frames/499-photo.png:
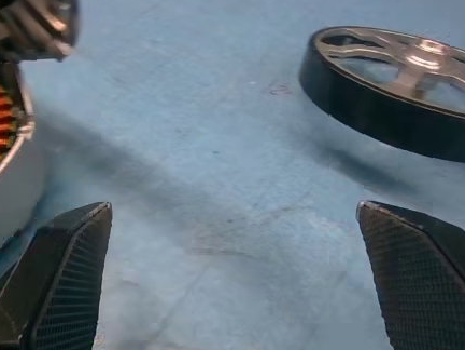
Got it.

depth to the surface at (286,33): 0.26 metres
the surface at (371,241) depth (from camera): 0.10 metres
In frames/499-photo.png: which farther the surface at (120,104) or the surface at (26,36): the surface at (120,104)
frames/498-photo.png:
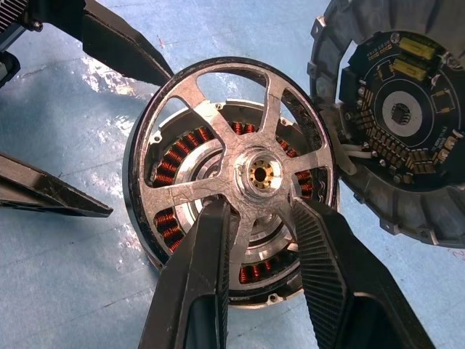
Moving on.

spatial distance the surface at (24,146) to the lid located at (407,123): 0.18 metres
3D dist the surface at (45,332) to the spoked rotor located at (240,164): 0.12 metres
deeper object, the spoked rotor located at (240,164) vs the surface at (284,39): the surface at (284,39)
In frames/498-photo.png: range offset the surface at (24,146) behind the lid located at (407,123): 0.05 metres
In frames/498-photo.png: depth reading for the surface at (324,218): 0.08 metres
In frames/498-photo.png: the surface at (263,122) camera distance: 0.11 metres
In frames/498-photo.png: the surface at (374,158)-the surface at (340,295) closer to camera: the surface at (340,295)
